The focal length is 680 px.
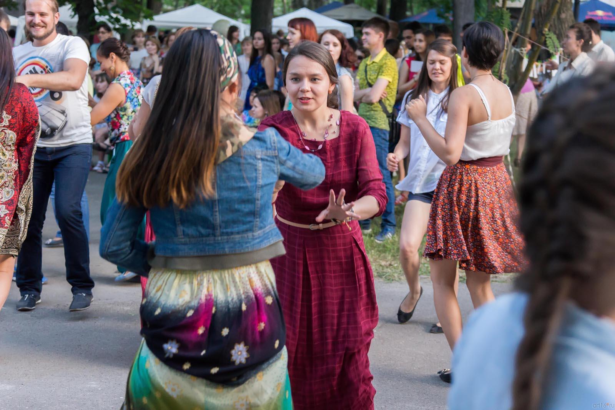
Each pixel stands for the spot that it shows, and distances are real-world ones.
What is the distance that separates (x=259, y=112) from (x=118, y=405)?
4.32 meters

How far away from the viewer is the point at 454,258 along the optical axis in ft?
11.8

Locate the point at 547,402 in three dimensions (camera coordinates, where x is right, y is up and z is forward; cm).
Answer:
(35, -29, 99)

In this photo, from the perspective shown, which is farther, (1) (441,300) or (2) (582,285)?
(1) (441,300)

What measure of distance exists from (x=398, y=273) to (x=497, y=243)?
2491 millimetres

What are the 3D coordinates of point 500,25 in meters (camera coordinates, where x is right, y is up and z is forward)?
(1.94, 1.80, 6.83)

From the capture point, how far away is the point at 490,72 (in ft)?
12.0

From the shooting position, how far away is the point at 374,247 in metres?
6.75

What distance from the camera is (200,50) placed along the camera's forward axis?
2.04 metres

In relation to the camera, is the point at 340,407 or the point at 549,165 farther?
the point at 340,407

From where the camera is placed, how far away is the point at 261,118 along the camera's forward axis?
7340 mm

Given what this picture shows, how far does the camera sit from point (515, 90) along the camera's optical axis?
721 centimetres

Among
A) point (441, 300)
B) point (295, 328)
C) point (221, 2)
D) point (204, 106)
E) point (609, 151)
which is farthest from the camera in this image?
point (221, 2)

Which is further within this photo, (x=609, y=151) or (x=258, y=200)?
(x=258, y=200)

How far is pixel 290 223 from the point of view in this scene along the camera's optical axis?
3209mm

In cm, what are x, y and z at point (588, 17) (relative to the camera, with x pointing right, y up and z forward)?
(763, 511, 1845)

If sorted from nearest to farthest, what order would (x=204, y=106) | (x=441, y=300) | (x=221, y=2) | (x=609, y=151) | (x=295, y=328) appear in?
(x=609, y=151) < (x=204, y=106) < (x=295, y=328) < (x=441, y=300) < (x=221, y=2)

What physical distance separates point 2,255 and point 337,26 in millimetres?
15242

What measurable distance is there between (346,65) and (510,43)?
159 centimetres

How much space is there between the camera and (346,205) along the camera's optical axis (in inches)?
111

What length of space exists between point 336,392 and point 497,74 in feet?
14.5

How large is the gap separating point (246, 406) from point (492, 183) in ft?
6.64

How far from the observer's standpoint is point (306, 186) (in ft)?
7.54
